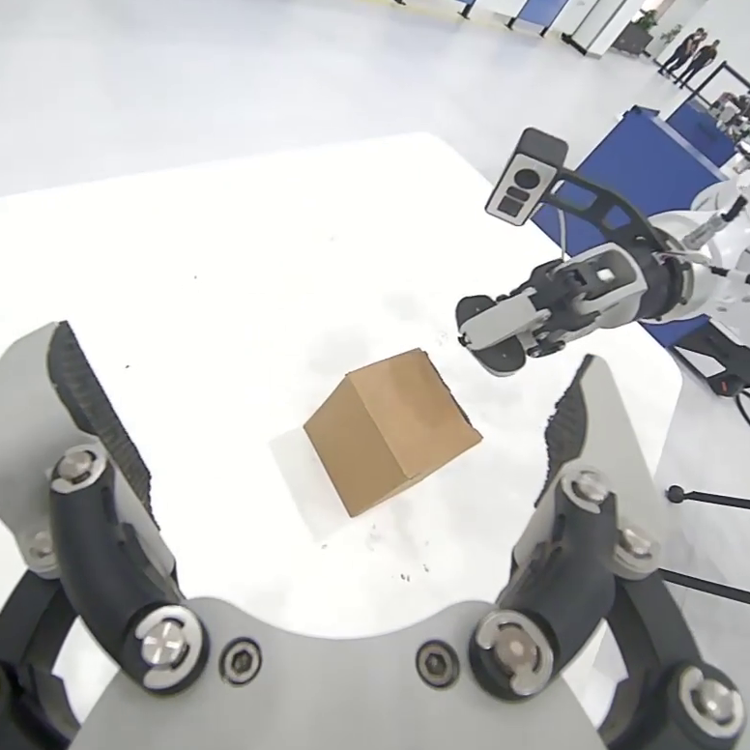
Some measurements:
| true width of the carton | 112 mm |
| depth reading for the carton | 300 mm |
